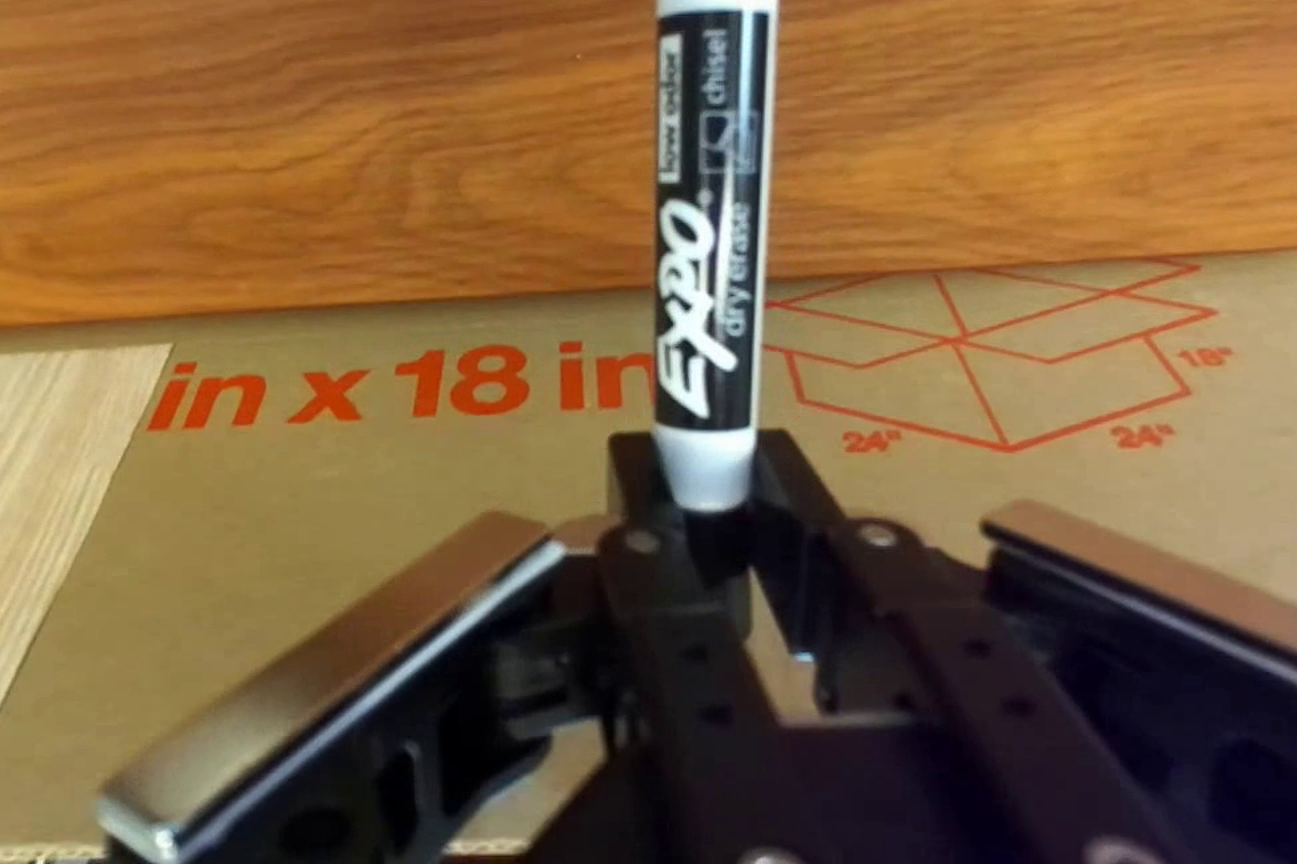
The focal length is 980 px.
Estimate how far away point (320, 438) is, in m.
0.276
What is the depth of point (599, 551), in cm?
12.6
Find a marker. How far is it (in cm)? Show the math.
Pixel: (715, 219)
Edges: (658, 209), (768, 210)
Span in pixels = √((768 − 658)² + (210 − 209)²) = 110 px
True span ≈ 1.6 cm
Distance = focal length × true span ÷ span in pixels = 980 × 1.6 ÷ 110 = 14.3 cm
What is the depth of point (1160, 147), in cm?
26.9
